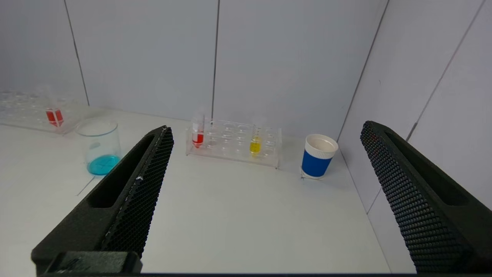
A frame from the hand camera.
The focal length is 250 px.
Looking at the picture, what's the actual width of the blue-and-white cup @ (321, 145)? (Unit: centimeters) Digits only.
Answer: 6.4
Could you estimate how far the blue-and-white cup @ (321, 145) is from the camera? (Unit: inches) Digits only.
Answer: 24.0
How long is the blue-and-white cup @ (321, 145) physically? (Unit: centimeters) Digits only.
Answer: 10.8
